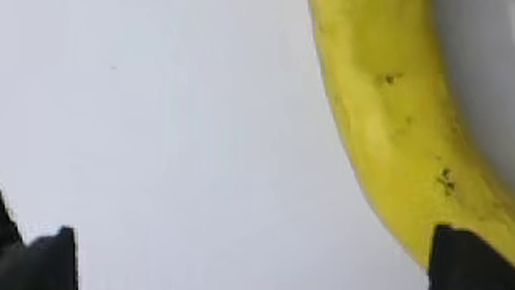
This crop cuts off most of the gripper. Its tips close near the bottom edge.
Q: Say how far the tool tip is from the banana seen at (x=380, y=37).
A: around 0.100 meters
